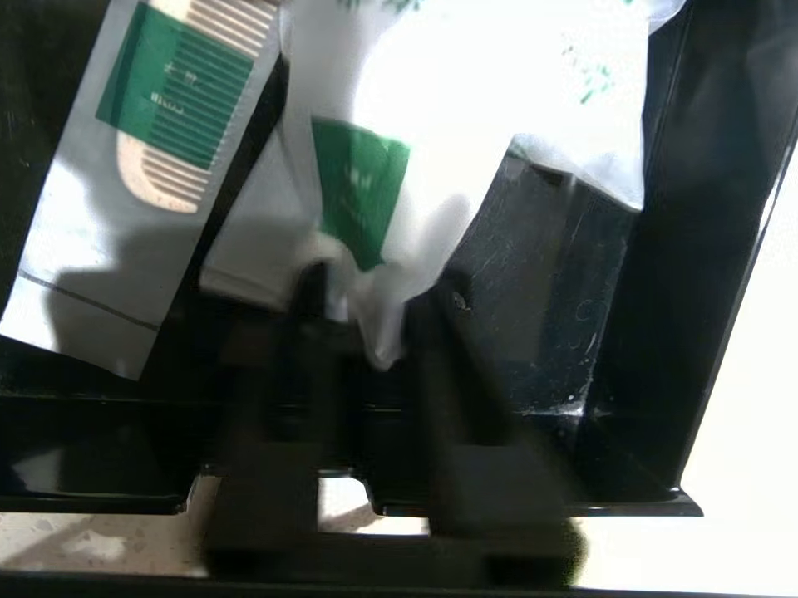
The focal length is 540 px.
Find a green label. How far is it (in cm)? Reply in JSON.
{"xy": [364, 159], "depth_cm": 11.4}
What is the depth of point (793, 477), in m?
0.210
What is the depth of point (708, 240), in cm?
13.3
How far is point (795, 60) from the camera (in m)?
0.116
